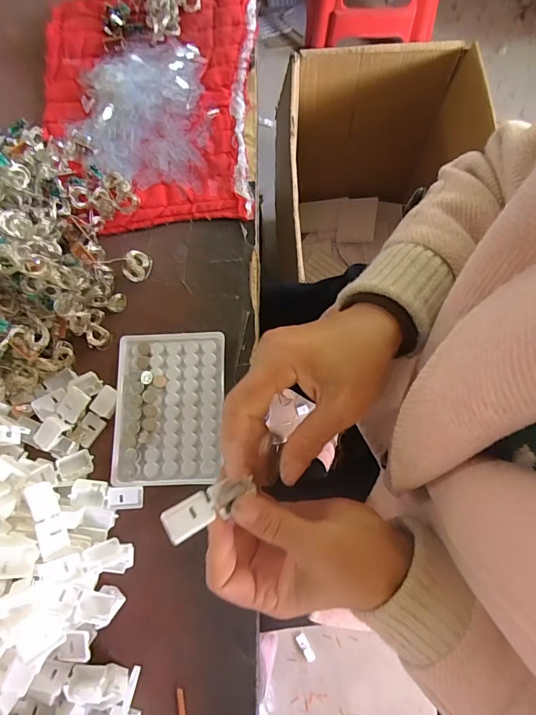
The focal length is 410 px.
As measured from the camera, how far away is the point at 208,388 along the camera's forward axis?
0.361 m

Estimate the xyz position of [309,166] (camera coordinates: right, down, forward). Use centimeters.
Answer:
(9.9, -45.8, 99.3)

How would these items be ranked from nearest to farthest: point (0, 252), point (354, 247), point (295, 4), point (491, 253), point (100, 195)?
point (491, 253) → point (0, 252) → point (100, 195) → point (354, 247) → point (295, 4)

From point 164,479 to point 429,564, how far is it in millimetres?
205

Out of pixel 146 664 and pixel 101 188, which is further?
pixel 101 188

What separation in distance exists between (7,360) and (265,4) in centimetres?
165.8

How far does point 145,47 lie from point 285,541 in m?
0.522

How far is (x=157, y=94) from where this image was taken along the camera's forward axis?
0.434 metres

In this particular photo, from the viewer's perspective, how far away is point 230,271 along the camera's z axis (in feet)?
1.302

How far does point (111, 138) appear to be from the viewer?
426 millimetres

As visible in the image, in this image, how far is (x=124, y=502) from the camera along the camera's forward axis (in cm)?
33.9

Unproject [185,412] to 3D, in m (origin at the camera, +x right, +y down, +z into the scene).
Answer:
(-0.071, 0.048, 0.357)

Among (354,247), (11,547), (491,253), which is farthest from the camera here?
(354,247)

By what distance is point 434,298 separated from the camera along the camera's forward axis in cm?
28.1

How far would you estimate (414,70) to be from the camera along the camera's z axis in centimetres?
75.7

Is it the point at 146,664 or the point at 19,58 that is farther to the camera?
the point at 19,58

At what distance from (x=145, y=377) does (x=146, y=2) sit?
0.423 m

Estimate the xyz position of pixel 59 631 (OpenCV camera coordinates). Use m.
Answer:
(-0.148, 0.194, 0.294)

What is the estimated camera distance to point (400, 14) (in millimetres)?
1176

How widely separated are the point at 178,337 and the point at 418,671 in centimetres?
29.9

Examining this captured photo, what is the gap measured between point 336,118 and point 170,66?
52.2cm

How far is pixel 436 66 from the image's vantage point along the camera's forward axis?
2.454ft
